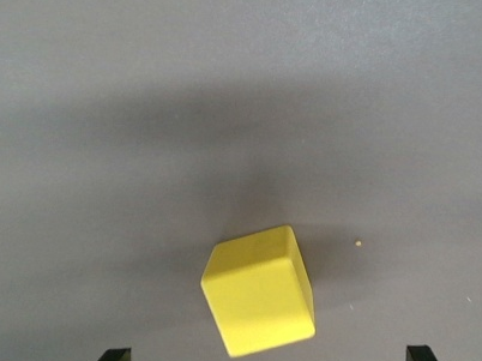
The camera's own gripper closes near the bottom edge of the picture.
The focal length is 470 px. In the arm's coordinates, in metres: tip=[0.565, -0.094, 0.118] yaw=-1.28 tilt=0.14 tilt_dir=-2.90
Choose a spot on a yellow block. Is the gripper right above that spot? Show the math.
Yellow block: at (255, 286)
Where the gripper would land: (278, 268)
Offset right in the picture ≈ -0.012 m
Offset up in the picture ≈ -0.010 m
Picture right, in the arm's axes = (cos(yaw), sin(yaw)) = (cos(-1.28), sin(-1.28)) = (0.287, -0.958)
Picture up, in the arm's axes = (-sin(yaw), cos(yaw)) = (0.958, 0.287)
Move = offset right · picture right + offset up · picture up = -0.012 · (0.287, -0.958) + (-0.010) · (0.958, 0.287) = (-0.013, 0.009) m
New position = tip + move = (0.565, -0.094) + (-0.013, 0.009) = (0.552, -0.085) m
Length of the move = √((-0.013)² + 0.009²) = 0.016 m
Lined up (within 0.02 m)? 0.016 < 0.02, so yes
